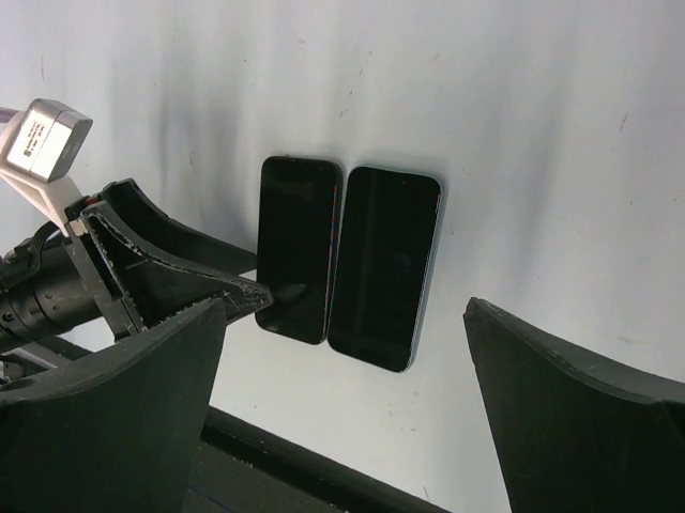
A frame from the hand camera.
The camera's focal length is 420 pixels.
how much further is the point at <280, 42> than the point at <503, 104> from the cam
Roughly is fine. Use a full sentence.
The depth gap between the point at <503, 104> and the farther point at <280, 42> is 6 cm.
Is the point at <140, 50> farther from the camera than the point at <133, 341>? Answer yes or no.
yes
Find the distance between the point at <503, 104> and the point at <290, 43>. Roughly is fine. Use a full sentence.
A string stretched from the point at <503, 104> to the point at <290, 43> would measure 17 cm.
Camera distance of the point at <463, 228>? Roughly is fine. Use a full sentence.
The range from the camera to the point at <463, 228> is 28 cm.
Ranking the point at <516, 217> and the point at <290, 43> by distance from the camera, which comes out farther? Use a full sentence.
Of the two, the point at <516, 217> and the point at <290, 43>, the farther is the point at <290, 43>.
